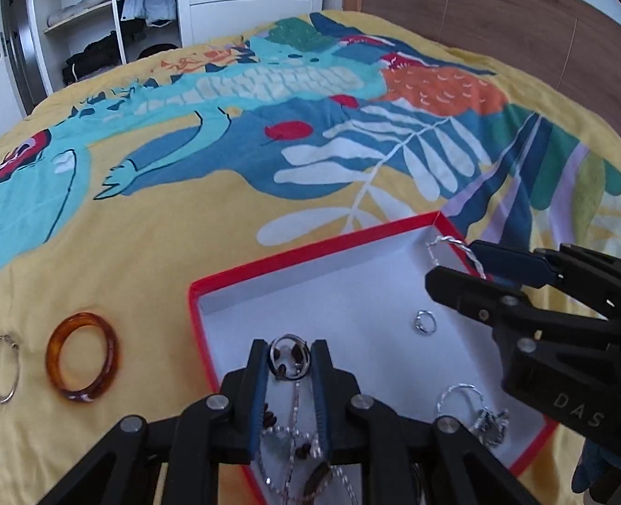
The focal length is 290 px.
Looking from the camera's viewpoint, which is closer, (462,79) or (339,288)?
(339,288)

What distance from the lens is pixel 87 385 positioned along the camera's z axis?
0.469 ft

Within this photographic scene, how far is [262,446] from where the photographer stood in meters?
0.137

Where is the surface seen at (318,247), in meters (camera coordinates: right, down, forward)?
(0.006, -0.003, 0.192)

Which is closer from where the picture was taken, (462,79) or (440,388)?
(440,388)

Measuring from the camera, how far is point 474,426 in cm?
15.1

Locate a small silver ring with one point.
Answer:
[291, 362]

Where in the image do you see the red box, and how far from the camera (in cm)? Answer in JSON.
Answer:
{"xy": [220, 281], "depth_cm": 16.8}

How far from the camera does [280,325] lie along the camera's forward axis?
188mm

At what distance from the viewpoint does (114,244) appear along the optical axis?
21.8 cm

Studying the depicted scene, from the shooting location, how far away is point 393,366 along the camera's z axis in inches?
7.01

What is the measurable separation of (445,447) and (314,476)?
4.42 inches

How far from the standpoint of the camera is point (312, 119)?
0.370 metres

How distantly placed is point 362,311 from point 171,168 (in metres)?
0.253

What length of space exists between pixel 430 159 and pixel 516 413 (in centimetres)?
30.2

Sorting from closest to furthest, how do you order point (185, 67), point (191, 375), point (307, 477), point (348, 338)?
point (307, 477) < point (191, 375) < point (348, 338) < point (185, 67)

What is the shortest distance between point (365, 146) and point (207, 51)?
0.723 m

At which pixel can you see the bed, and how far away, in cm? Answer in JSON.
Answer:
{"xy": [155, 221], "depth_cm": 23.6}

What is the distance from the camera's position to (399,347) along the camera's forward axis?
187 millimetres

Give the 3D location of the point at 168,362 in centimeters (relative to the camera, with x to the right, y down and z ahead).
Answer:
(-9.5, 7.3, 16.4)
